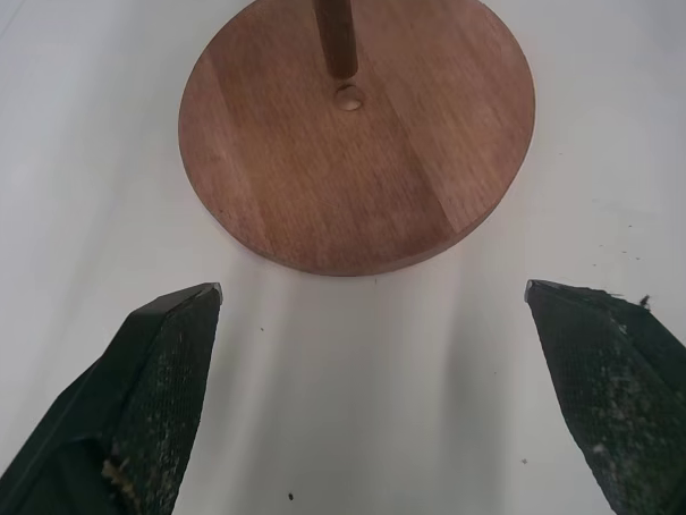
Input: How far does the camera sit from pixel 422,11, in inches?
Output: 7.2
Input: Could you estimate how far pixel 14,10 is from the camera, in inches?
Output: 9.2
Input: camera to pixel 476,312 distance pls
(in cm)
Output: 15.4
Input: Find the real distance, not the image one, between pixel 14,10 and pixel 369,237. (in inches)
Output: 9.4
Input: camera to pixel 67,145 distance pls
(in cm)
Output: 20.0
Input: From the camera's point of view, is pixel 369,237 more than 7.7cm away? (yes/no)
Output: yes
